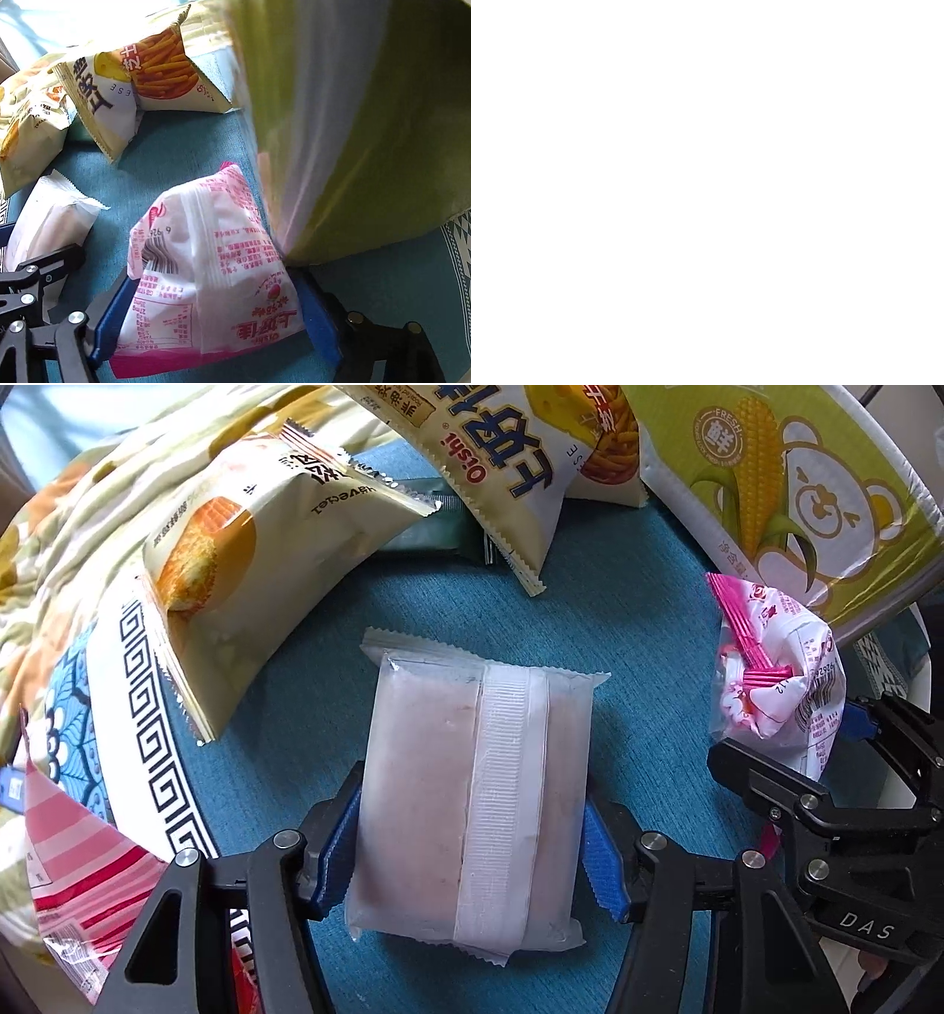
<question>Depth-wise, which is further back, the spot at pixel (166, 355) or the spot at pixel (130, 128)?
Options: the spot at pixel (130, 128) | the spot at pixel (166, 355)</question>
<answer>the spot at pixel (130, 128)</answer>
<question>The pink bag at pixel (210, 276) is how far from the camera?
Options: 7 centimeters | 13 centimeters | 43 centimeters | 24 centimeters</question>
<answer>7 centimeters</answer>
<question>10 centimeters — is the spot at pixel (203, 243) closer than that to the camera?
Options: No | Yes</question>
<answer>Yes</answer>
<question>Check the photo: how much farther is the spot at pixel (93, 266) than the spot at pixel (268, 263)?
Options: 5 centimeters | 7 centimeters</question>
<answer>5 centimeters</answer>
